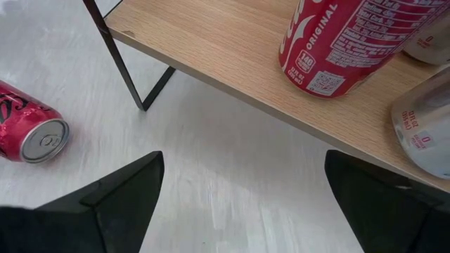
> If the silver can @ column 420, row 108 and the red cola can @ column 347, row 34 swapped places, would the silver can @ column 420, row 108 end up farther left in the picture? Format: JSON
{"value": "yes"}
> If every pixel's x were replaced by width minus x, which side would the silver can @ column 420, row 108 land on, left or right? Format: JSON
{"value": "left"}
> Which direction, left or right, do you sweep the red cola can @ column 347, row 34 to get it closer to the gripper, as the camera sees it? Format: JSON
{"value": "left"}
